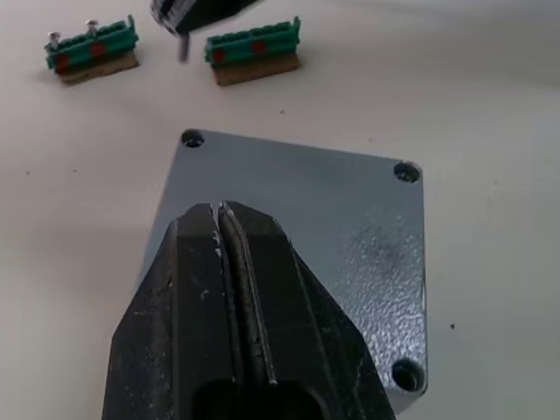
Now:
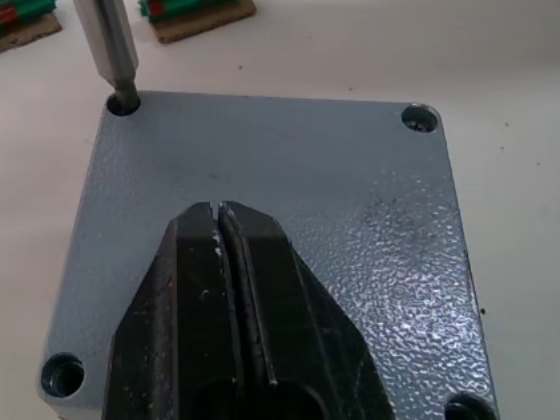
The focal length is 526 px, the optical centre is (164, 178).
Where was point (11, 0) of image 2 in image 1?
[102, 39]
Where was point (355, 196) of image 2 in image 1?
[350, 221]
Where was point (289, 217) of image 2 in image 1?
[301, 230]
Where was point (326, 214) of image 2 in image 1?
[327, 231]
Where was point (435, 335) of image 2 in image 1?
[393, 322]
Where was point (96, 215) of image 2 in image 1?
[168, 215]
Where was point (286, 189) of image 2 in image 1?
[302, 211]
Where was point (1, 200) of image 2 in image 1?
[83, 198]
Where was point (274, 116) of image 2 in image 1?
[300, 159]
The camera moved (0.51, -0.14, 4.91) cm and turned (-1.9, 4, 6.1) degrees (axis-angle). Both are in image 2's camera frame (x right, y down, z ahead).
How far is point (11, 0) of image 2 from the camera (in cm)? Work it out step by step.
Same point in image 1: (102, 39)
Lens distortion: small
Without the rotation = (102, 39) rotated by (1.9, -4, -6.1) degrees = (48, 28)
Disparity in x = 48 − 11 = 37 px
Pixels from centre = 48 − 164 = -116 px
Depth = (focal length × move right − pixels from centre × move ahead) ÷ disparity = (526 × 0.51 − (-116) × 4.91) ÷ 37 = (268.26 − (-569.56)) ÷ 37 = 837.82 ÷ 37 = 22.6 cm
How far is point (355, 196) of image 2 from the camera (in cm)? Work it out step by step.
Same point in image 1: (350, 221)
Lens distortion: small
Without the rotation = (350, 221) rotated by (1.9, -4, -6.1) degrees = (312, 185)
Disparity in x = 312 − 355 = -43 px
Pixels from centre = 312 − 164 = 148 px
Depth = (focal length × move right − pixels from centre × move ahead) ÷ disparity = (526 × 0.51 − 148 × 4.91) ÷ (-43) = (268.26 − 726.68) ÷ (-43) = -458.42 ÷ (-43) = 10.7 cm
